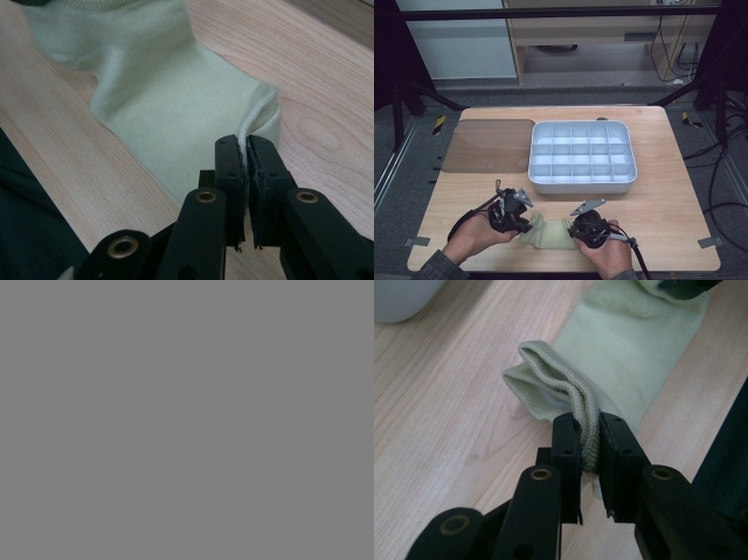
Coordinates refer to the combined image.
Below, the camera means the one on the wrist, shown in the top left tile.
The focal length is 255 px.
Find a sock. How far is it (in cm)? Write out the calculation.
Pixel: (166, 87)
Edge pixels: (100, 121), (193, 36)
Size in the image = √((193 - 100)² + (121 - 36)²) = 126 px
True size ≈ 7.9 cm
Distance = focal length × true size / size in the image = 255 × 7.9 / 126 = 16.0 cm
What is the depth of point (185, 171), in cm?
12.5
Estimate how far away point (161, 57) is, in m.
0.153
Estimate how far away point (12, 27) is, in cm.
20.1
